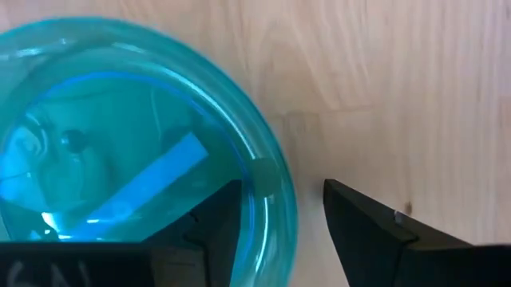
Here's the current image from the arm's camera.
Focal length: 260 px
Tell me the horizontal and vertical moves to align the end effector with the translucent blue plate near [120, 119]. -> Left by 7.0 centimetres, up by 2.7 centimetres
What forward distance along the gripper's axis separates the fingertips from the translucent blue plate near [120, 119]? -> 1.2 centimetres
